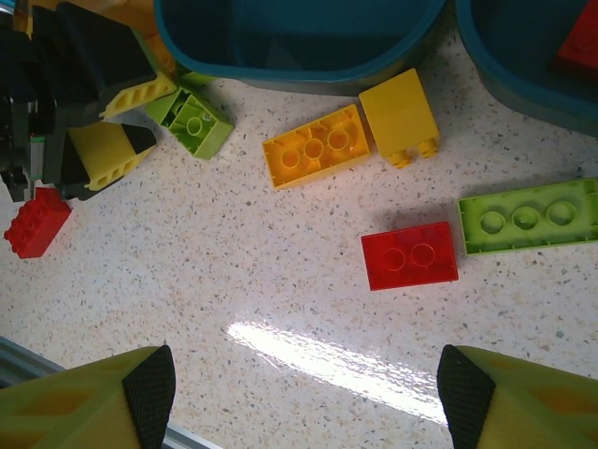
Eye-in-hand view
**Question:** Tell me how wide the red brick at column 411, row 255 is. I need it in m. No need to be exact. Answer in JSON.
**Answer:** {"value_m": 0.03}

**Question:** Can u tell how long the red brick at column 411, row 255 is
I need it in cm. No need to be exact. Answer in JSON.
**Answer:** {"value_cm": 5}

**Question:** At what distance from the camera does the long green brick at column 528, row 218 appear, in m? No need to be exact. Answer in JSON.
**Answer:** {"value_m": 0.19}

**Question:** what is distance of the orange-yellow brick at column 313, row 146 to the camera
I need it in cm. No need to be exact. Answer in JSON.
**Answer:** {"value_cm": 22}

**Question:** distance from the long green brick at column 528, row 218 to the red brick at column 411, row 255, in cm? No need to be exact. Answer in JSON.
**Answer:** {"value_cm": 6}

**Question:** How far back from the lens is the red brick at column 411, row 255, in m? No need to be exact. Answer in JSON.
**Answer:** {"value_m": 0.20}

